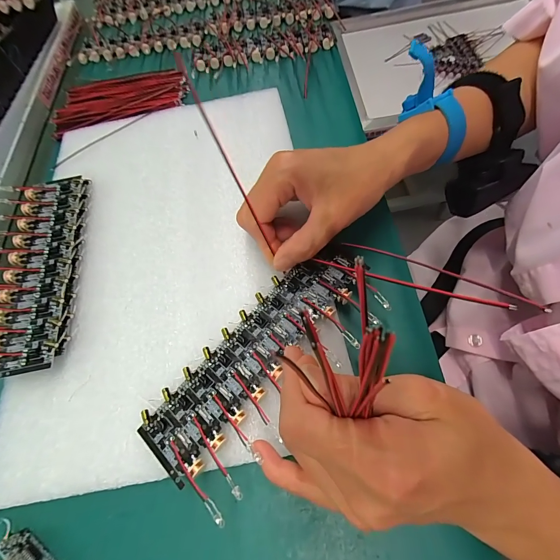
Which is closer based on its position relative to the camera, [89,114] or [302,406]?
[302,406]

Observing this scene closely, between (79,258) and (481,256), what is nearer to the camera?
(79,258)

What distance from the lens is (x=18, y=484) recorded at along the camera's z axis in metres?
0.175

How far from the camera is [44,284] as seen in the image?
0.223m

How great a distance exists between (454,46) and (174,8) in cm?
64.4

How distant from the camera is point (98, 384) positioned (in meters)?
0.197

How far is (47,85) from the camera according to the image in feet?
1.183

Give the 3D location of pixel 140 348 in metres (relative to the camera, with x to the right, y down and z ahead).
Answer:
(-0.090, 0.044, 0.203)

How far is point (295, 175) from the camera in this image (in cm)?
17.7

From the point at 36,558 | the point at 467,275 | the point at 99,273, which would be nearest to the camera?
the point at 36,558

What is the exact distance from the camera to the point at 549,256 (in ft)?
0.612

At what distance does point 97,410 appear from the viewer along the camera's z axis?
0.190 metres

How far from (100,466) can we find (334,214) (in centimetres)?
19.3

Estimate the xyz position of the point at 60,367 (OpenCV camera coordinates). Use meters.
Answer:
(-0.141, 0.056, 0.203)

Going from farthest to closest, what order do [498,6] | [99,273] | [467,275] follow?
1. [498,6]
2. [467,275]
3. [99,273]

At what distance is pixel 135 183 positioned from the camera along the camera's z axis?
0.273 m

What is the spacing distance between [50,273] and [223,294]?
0.128 metres

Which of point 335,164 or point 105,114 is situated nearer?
point 335,164

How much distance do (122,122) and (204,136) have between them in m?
0.094

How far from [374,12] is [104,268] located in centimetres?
99.3

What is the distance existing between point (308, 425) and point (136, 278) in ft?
0.565

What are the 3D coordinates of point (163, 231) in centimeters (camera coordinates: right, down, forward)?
(-9.0, -3.8, 24.6)

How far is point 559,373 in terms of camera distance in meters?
0.182
